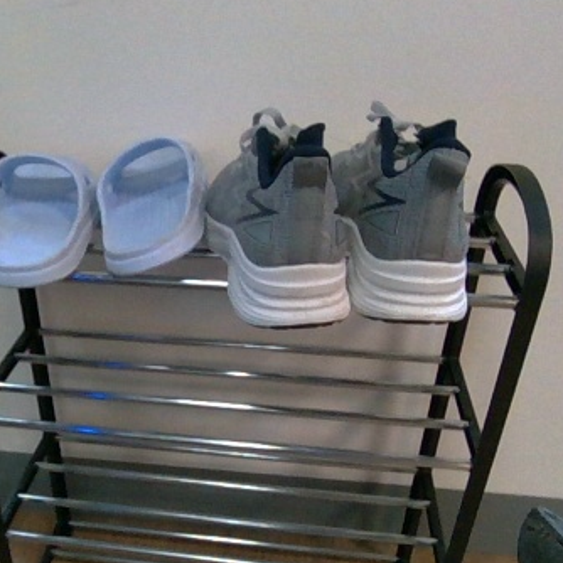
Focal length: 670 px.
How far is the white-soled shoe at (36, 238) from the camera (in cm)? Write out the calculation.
Physical span ≈ 11.4 cm
Endpoints: (30, 286), (48, 157)
Span in pixels = √((48 − 30)² + (286 − 157)²) = 130 px
Depth = focal length × physical span ÷ span in pixels = 670 × 11.4 ÷ 130 = 58.8 cm
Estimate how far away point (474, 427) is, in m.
0.642
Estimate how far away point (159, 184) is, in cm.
53.3
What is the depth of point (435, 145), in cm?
44.1
